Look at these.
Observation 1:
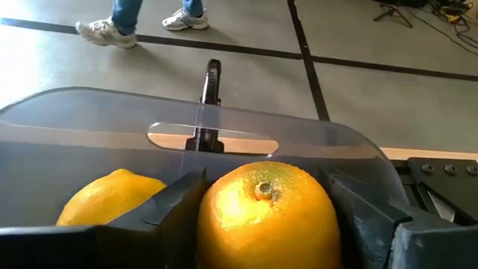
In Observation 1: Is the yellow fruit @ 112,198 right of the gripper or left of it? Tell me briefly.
That's left.
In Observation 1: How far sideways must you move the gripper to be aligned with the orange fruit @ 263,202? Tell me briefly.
Roughly 0.005m left for the orange fruit @ 263,202.
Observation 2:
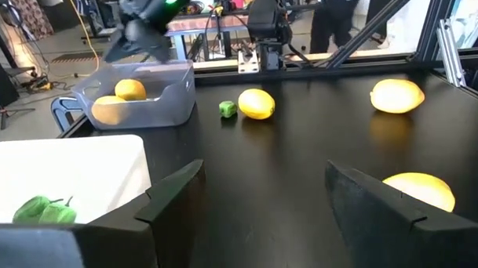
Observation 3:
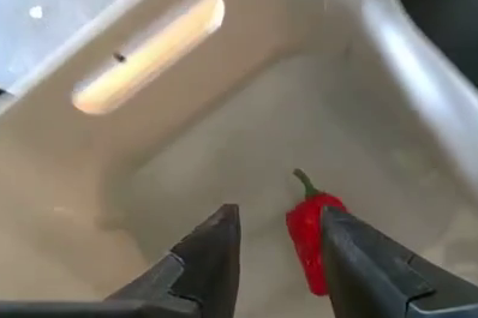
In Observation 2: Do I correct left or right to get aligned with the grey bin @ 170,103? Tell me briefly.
Left.
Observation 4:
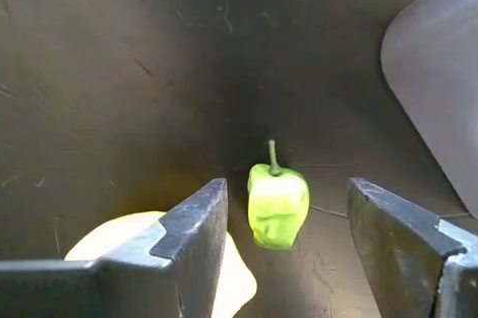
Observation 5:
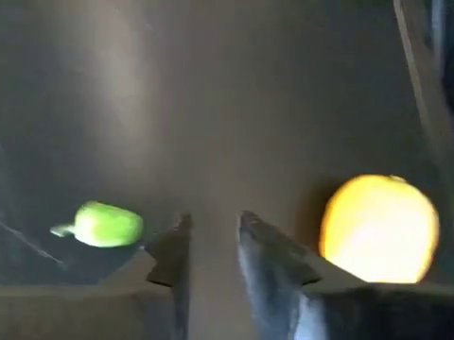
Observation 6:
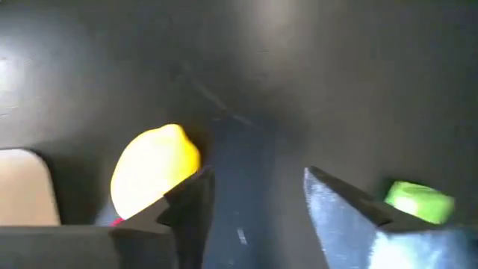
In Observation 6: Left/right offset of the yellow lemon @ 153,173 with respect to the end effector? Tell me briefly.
Maybe 0.064m left.
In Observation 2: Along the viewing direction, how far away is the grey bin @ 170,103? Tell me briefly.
That's 0.415m.
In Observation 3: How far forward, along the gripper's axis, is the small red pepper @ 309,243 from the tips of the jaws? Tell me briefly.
The small red pepper @ 309,243: 0.029m.
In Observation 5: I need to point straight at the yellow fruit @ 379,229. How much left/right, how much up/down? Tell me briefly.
Just 0.098m right and 0.035m down.
